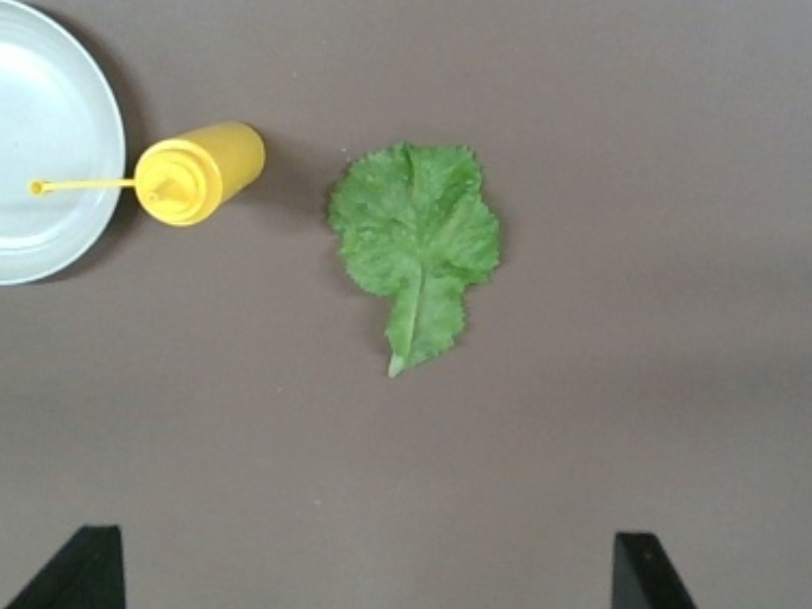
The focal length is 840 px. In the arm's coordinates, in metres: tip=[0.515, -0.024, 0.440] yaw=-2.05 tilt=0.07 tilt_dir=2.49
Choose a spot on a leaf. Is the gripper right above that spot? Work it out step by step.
Leaf: at (417, 232)
Where the gripper would land: (416, 218)
Offset right in the image ~ 0.001 m
Offset up in the image ~ -0.009 m
Image right, in the arm's axes = (cos(yaw), sin(yaw)) = (cos(-2.05), sin(-2.05)) = (-0.461, -0.887)
Image up, in the arm's axes = (-sin(yaw), cos(yaw)) = (0.887, -0.461)
Move = offset right * image right + offset up * image up = 0.001 * (-0.461, -0.887) + (-0.009) * (0.887, -0.461) = (-0.008, 0.003) m
New position = tip + move = (0.515, -0.024) + (-0.008, 0.003) = (0.507, -0.021) m
Length of the move = sqrt((-0.008)**2 + 0.003**2) = 0.009 m
Lined up (within 0.02 m)? 0.009 < 0.02, so yes
